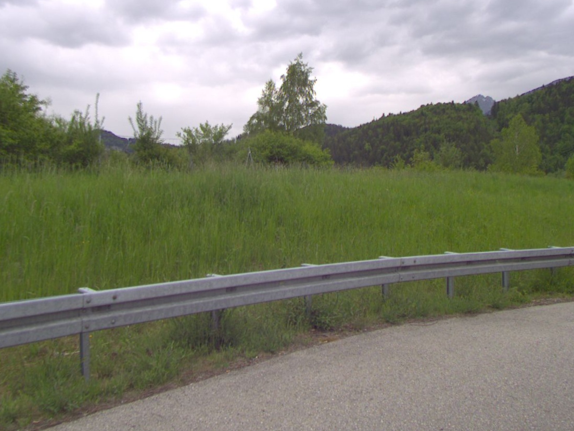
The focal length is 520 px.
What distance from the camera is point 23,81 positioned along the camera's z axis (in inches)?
580

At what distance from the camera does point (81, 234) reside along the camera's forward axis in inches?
285

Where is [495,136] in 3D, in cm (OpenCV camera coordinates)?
(2446, -898, 6282)

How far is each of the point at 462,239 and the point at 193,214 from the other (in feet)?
18.9

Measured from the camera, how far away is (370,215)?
37.0 feet

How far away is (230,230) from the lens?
9.03 metres

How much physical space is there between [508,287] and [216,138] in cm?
1276

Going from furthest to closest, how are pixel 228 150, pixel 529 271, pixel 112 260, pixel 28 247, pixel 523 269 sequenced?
pixel 228 150, pixel 523 269, pixel 529 271, pixel 112 260, pixel 28 247

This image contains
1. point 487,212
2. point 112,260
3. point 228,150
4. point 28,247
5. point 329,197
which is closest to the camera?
point 28,247

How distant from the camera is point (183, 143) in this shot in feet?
58.2

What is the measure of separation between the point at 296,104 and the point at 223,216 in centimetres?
3578

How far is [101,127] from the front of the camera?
17.3 m

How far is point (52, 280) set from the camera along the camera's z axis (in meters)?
6.16

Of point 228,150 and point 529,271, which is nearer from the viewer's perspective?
point 529,271

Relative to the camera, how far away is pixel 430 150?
142ft

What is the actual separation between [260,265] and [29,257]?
3366mm

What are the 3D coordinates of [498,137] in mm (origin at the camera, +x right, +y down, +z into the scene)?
(24596, -8787, 62538)

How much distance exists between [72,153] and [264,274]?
349 inches

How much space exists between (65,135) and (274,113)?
100ft

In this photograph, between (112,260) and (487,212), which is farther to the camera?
(487,212)

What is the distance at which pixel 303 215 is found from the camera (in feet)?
32.5

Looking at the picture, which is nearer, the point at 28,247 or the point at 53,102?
the point at 28,247

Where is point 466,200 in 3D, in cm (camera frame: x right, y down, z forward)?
(509, -43, 1525)
